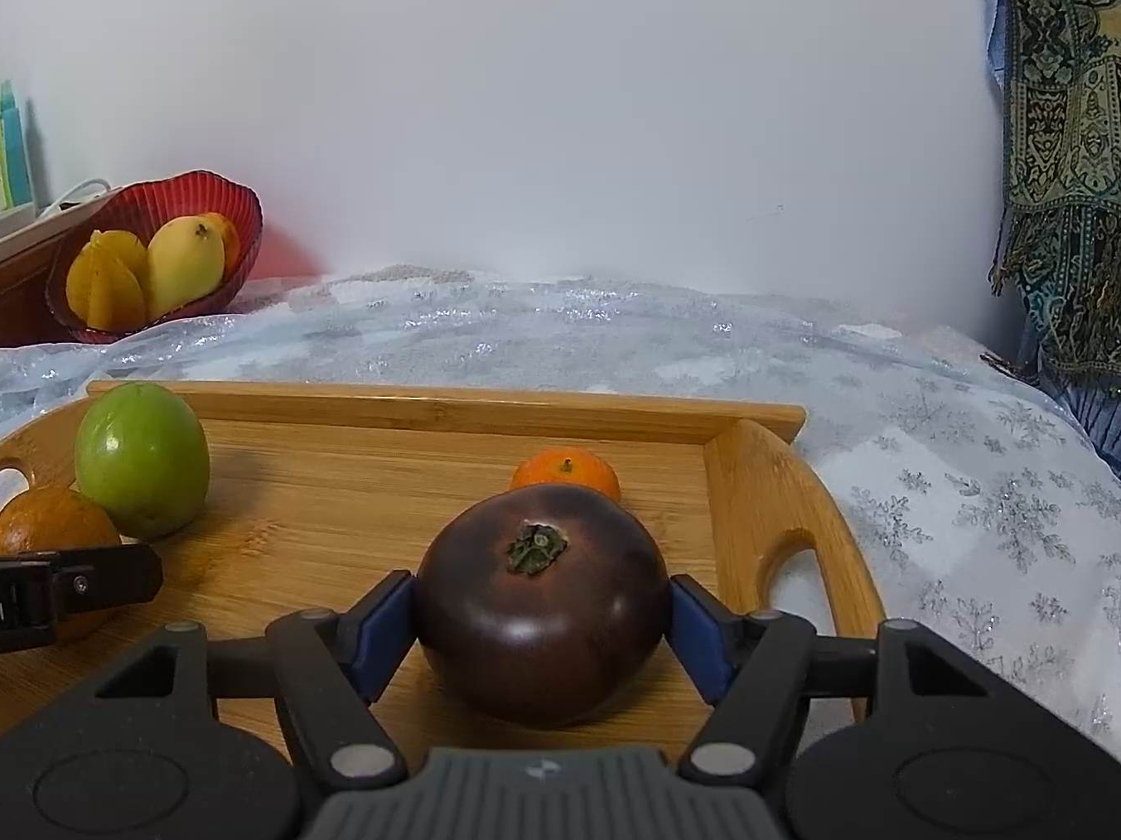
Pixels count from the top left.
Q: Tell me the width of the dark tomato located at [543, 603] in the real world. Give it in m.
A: Maybe 0.057 m.
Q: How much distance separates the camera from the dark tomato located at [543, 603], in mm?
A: Roughly 122 mm.
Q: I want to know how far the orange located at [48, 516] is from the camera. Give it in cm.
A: It's about 15.2 cm away.
